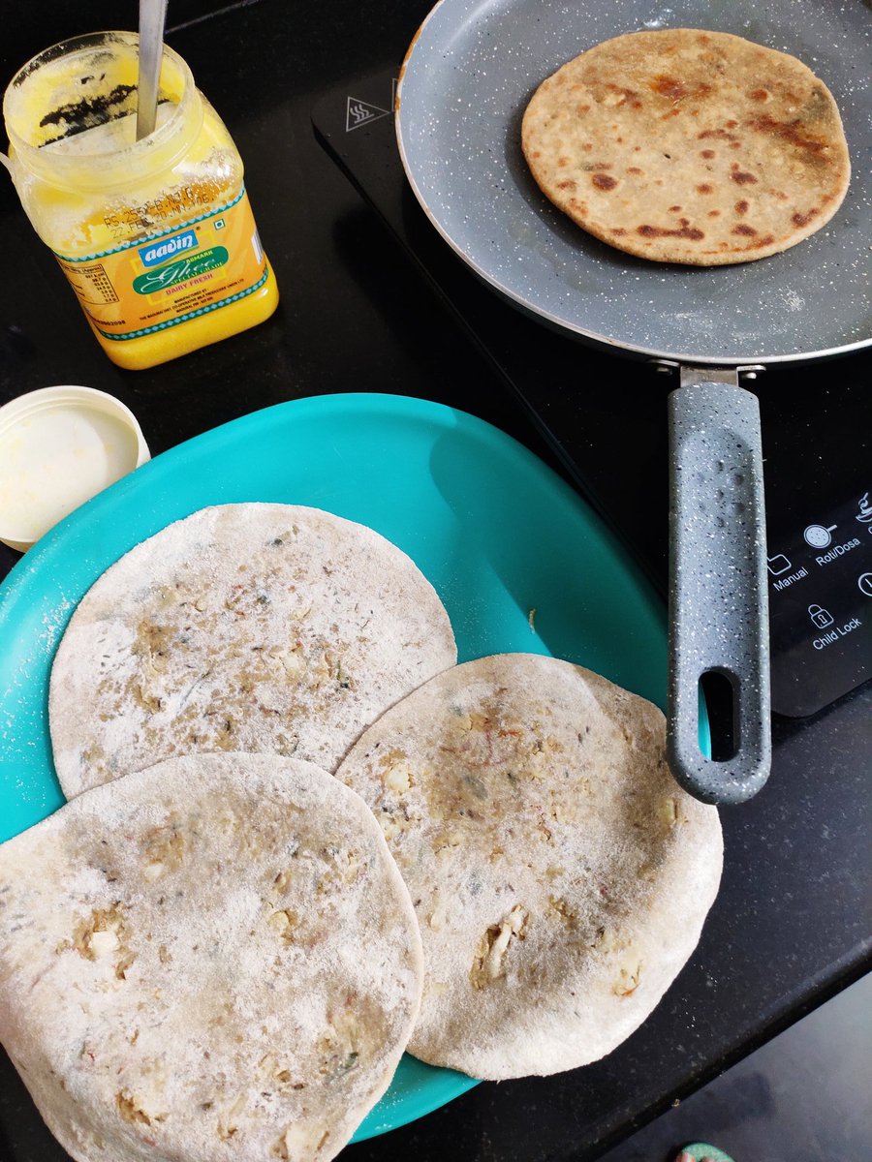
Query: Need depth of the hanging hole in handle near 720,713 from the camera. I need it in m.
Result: 0.530 meters
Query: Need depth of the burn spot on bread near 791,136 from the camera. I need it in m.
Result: 0.604 meters
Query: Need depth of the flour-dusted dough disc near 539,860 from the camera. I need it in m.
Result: 0.493 meters
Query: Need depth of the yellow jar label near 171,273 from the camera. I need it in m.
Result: 0.552 meters
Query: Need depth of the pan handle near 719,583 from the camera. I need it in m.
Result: 0.488 meters
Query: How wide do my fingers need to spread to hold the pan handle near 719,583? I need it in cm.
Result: 3.6 centimeters
